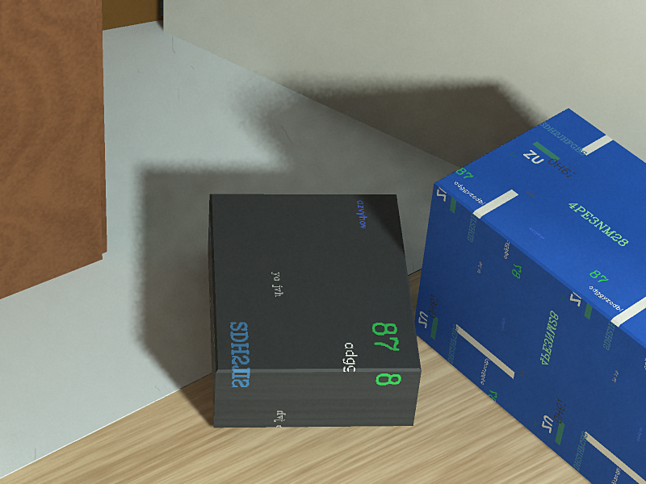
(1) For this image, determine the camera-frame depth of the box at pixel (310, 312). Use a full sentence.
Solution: The z-distance from the camera to the box at pixel (310, 312) is 65.1 cm.
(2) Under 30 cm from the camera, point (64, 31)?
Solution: No.
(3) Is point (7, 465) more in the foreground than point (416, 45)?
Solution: Yes.
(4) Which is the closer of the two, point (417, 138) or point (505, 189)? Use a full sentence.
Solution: Point (417, 138) and point (505, 189) differ in depth, and the closer of them is point (505, 189).
